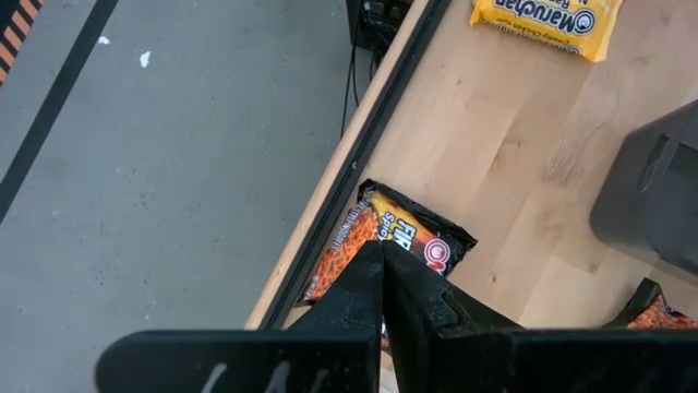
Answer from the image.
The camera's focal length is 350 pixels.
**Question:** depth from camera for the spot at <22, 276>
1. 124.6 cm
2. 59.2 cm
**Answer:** 1.

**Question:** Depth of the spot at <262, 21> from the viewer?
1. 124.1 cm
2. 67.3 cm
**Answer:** 1.

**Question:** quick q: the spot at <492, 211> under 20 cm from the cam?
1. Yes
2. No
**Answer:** 2.

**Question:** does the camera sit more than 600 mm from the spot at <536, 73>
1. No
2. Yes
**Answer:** 1.

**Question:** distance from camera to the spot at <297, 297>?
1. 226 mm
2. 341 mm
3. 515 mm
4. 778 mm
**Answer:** 2.

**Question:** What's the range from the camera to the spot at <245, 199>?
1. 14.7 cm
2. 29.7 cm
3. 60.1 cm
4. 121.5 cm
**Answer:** 4.

